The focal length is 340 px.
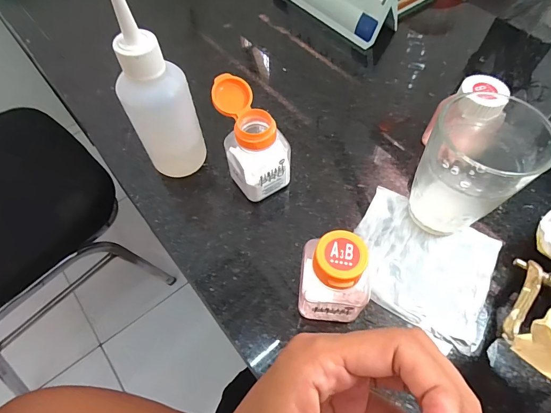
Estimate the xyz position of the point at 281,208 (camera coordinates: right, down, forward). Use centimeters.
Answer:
(0.6, 0.2, 28.3)

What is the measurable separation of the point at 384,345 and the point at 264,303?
0.117 meters

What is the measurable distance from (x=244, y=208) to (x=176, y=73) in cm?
11.3

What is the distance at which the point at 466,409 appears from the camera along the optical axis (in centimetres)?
12.6

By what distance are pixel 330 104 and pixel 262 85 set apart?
0.076 metres

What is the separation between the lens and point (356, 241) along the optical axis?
187 mm

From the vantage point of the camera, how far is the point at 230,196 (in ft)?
0.953

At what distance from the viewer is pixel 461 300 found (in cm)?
23.8

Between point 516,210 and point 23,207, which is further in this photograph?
point 23,207

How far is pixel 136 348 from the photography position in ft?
3.335

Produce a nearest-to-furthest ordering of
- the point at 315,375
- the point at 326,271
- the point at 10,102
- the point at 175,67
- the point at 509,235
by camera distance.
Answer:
the point at 315,375
the point at 326,271
the point at 175,67
the point at 509,235
the point at 10,102

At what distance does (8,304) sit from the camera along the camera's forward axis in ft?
2.077

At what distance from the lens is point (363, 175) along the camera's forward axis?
29.8 centimetres

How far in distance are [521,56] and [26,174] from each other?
110.9 cm

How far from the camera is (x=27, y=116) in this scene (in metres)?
0.817

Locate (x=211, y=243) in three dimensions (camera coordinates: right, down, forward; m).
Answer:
(-0.050, 0.029, 0.267)

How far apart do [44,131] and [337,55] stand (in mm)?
807

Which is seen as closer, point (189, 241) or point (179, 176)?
point (189, 241)

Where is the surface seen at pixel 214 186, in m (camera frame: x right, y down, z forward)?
(-0.053, -0.018, 0.297)

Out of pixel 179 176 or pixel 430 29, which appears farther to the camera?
pixel 430 29

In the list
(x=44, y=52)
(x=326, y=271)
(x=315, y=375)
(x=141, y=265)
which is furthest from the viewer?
(x=141, y=265)

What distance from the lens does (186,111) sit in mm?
258

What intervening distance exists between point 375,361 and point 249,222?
160 mm
